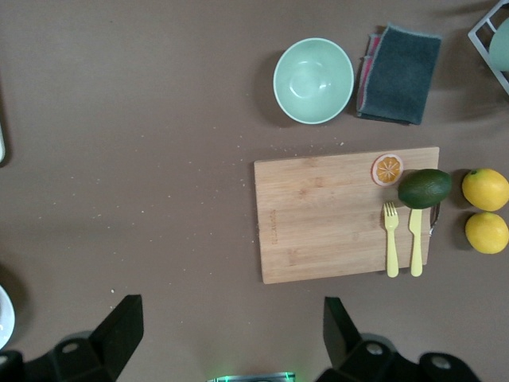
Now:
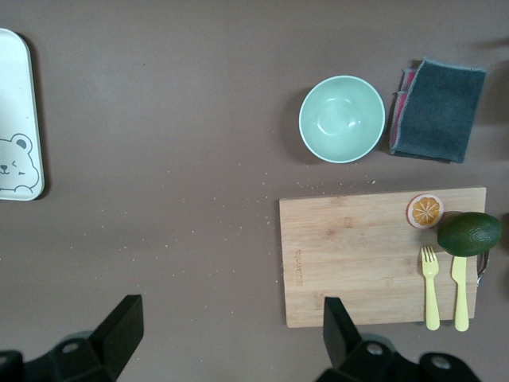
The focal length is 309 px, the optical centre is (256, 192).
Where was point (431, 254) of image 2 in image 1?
[392, 209]
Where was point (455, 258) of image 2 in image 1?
[412, 211]
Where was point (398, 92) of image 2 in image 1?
[364, 57]
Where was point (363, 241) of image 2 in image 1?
[333, 199]
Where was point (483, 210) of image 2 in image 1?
[436, 167]
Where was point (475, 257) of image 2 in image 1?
[429, 210]
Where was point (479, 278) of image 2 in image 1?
[431, 229]
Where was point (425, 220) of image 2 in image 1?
[388, 178]
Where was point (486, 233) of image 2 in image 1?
[439, 186]
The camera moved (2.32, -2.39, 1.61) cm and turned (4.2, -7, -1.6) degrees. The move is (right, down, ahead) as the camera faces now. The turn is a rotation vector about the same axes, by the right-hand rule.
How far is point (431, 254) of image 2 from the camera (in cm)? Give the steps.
In image 1: (392, 209)
Lens distortion: small
Corrected for the turn = (392, 209) rotated by (-4.2, 7, 1.6) degrees = (440, 238)
Shift in y = 238 - 254 = -16 px
Pixels from centre = 238 - 192 = 46 px
Depth = (focal length × move down - pixels from centre × move ahead) / shift = (309 × (-2.39) - 46 × 1.61) / (-16) = (-738.51 - 74.06) / (-16) = -812.57 / (-16) = 50.8 cm
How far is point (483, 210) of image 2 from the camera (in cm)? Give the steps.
In image 1: (436, 167)
Lens distortion: small
Corrected for the turn = (436, 167) rotated by (-4.2, 7, 1.6) degrees = (490, 195)
Shift in y = 195 - 210 = -15 px
Pixels from centre = 195 - 192 = 3 px
Depth = (focal length × move down - pixels from centre × move ahead) / shift = (309 × (-2.39) - 3 × 1.61) / (-15) = (-738.51 - 4.83) / (-15) = -743.34 / (-15) = 49.6 cm
